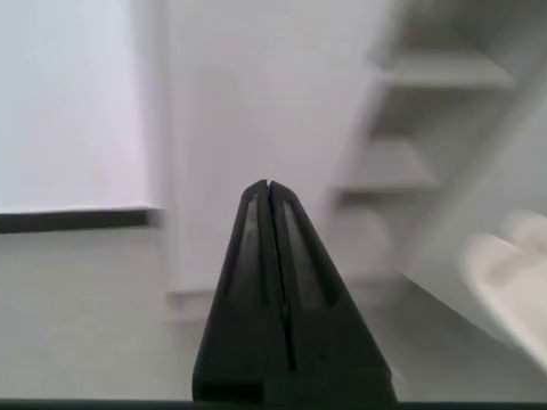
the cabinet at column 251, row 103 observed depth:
45.7cm
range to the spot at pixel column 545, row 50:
54.2cm
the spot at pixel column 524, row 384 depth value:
100.7cm
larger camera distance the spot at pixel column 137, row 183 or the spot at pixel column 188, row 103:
The spot at pixel column 137, row 183
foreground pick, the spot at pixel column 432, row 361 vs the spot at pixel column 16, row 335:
The spot at pixel column 16, row 335
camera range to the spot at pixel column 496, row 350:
105.5cm
